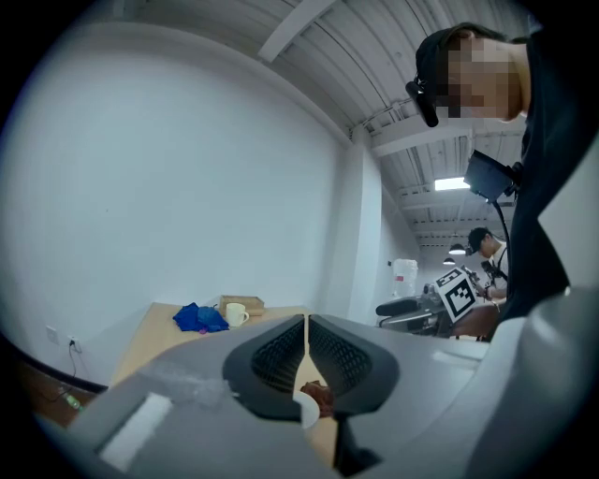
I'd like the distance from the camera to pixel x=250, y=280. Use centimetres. 78.7 cm
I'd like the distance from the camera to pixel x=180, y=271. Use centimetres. 56.8 cm
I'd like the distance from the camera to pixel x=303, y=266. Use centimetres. 103.4 cm
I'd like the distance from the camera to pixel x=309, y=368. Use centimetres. 34.8 cm
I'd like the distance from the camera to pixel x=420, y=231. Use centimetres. 305.5 cm
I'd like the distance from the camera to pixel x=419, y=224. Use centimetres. 309.8 cm
